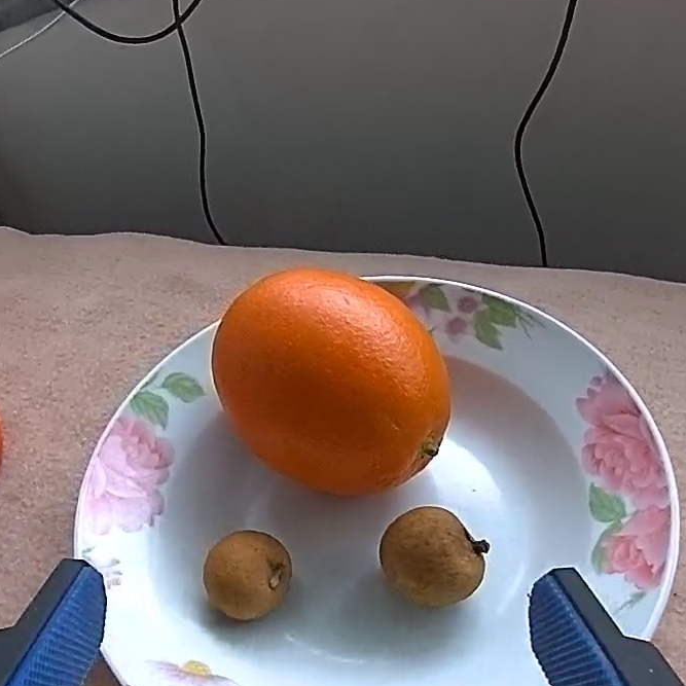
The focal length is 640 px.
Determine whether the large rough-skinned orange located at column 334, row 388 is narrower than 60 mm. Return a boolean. false
